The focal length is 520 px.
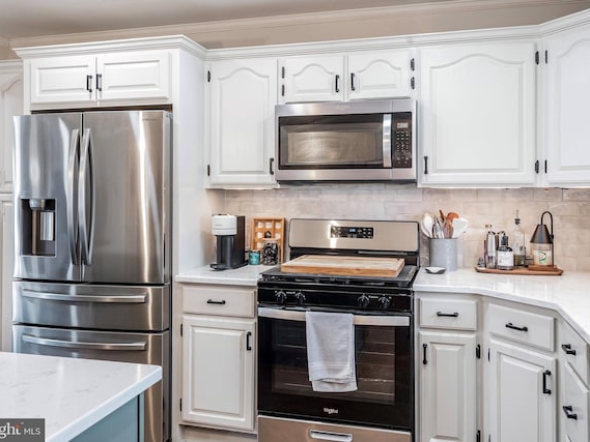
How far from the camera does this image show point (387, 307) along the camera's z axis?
96.1 inches

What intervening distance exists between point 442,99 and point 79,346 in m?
2.39

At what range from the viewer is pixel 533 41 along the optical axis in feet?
8.66

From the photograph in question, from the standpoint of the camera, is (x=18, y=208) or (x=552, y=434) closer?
(x=552, y=434)

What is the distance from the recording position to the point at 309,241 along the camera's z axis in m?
3.17

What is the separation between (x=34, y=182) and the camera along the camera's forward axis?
9.57 feet

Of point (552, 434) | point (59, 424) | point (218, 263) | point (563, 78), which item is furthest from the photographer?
point (218, 263)

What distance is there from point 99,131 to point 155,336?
115cm

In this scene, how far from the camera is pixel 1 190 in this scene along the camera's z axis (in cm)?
350

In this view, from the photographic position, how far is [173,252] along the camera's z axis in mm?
2869

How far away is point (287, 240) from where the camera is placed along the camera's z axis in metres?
3.31

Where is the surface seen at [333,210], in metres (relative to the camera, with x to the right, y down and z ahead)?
(0.24, -0.07, 3.24)

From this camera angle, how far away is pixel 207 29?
11.4 ft

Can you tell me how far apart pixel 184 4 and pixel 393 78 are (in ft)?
4.44

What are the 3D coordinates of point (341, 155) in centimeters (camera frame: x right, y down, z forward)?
(26, -36, 284)

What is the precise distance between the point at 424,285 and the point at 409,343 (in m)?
0.28

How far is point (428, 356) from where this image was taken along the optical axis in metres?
2.47

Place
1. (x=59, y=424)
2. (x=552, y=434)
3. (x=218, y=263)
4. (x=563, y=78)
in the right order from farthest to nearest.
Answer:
(x=218, y=263)
(x=563, y=78)
(x=552, y=434)
(x=59, y=424)

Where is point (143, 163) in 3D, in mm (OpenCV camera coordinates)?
(-812, -312, 2792)

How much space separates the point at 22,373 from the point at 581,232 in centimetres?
278

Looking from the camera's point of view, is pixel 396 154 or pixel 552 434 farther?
pixel 396 154

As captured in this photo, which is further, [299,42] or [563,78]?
[299,42]

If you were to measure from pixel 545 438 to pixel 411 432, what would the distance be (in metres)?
0.60
